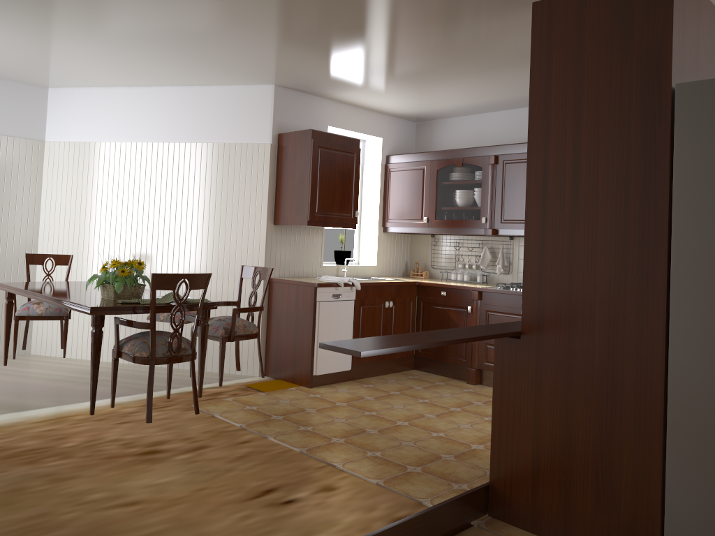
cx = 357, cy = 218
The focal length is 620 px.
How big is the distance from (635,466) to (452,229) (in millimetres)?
3476

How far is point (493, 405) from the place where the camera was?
8.65 ft

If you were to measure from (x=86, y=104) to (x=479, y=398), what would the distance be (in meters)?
4.27

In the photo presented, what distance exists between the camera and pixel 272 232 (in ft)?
17.1

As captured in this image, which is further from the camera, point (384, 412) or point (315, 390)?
point (315, 390)

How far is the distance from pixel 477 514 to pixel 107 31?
3576 millimetres

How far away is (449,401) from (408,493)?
5.84ft

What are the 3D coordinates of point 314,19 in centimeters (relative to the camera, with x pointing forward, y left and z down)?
(364, 25, -118)

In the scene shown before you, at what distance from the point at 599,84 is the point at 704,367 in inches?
43.1

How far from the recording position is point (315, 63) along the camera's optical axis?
454 centimetres

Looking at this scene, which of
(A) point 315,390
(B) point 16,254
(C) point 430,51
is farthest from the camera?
(B) point 16,254

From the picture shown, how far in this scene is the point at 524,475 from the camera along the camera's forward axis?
99.1 inches

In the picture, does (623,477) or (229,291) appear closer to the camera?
(623,477)

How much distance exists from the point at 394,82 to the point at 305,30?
130 cm

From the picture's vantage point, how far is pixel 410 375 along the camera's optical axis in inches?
213

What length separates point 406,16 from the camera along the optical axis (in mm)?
3533

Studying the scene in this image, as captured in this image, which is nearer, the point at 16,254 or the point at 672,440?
the point at 672,440

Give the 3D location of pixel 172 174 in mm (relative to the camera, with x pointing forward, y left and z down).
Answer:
(5386, 1618, -389)

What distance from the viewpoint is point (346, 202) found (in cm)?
520

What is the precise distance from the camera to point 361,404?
14.3 feet

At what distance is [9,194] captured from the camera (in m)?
5.48

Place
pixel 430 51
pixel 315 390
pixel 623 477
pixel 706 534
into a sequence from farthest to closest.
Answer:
pixel 315 390
pixel 430 51
pixel 623 477
pixel 706 534

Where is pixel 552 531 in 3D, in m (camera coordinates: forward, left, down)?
(2.42, -0.76, 1.22)
